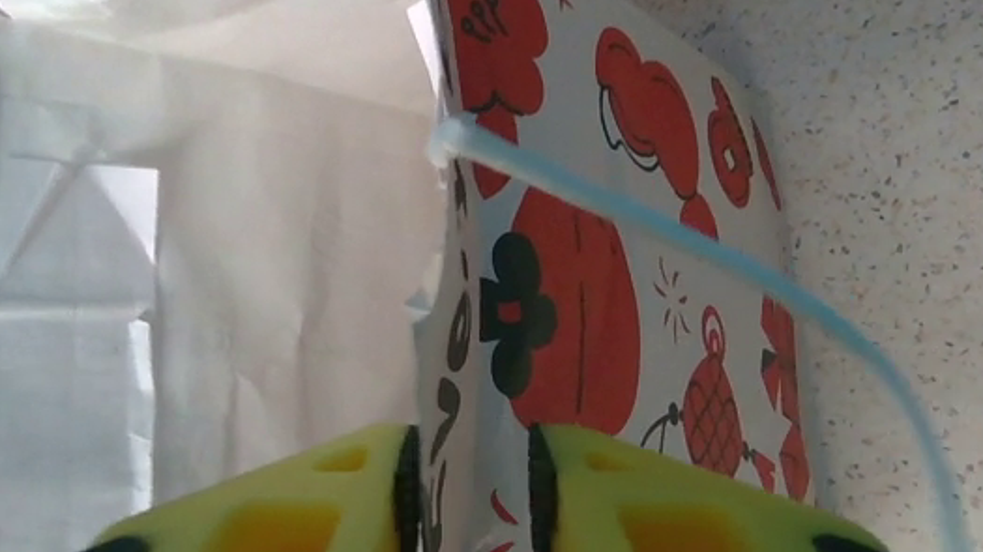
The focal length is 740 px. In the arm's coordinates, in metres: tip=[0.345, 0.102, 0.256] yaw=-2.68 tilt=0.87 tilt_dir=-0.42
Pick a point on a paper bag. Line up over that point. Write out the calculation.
Paper bag: at (566, 319)
Where the gripper would land: (850, 360)
Error right in the image: about -0.021 m
Error up in the image: about 0.017 m
Image right, in the arm's axes = (cos(yaw), sin(yaw)) = (cos(-2.68), sin(-2.68)) = (-0.895, -0.445)
Image up, in the arm's axes = (-sin(yaw), cos(yaw)) = (0.445, -0.895)
Move = error right * image right + error up * image up = -0.021 * (-0.895, -0.445) + 0.017 * (0.445, -0.895) = (0.026, -0.006) m
New position = tip + move = (0.345, 0.102) + (0.026, -0.006) = (0.371, 0.096) m
Distance to move = sqrt(0.026^2 + (-0.006)^2) = 0.027 m
Lined up before the move (within 0.02 m)? 0.027 >= 0.02, so no
